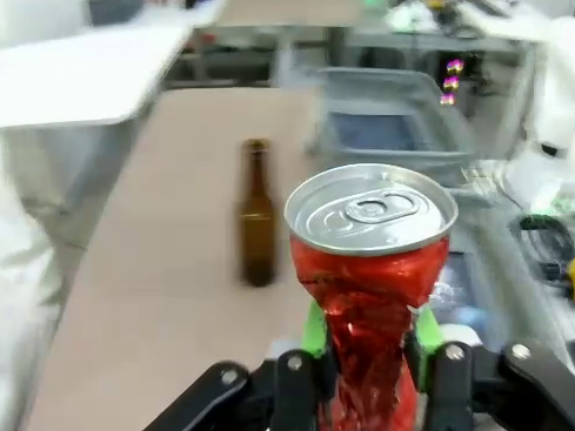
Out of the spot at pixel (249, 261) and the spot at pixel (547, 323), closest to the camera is the spot at pixel (547, 323).
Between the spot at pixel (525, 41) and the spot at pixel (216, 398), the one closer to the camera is the spot at pixel (216, 398).
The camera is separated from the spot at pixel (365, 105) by 0.81 meters.
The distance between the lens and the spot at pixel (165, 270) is 0.54 meters.
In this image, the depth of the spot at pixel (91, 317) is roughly 0.48 meters.
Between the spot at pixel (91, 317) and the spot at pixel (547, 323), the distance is 0.52 meters.
